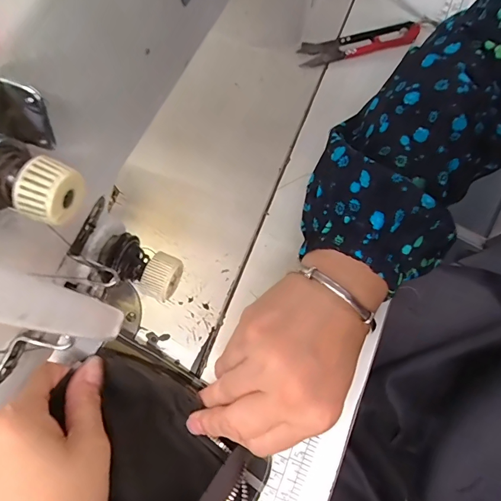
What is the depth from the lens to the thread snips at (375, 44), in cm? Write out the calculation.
Edges: (298, 53), (420, 29)
Real size across the line of sight ~ 11.1 cm
Size in pixels = sqrt((420 - 298)**2 + (53 - 29)**2) = 124 px
Focal length ~ 400 px
Depth = focal length * real size / size in pixels = 400 * 11.1 / 124 = 35.8 cm
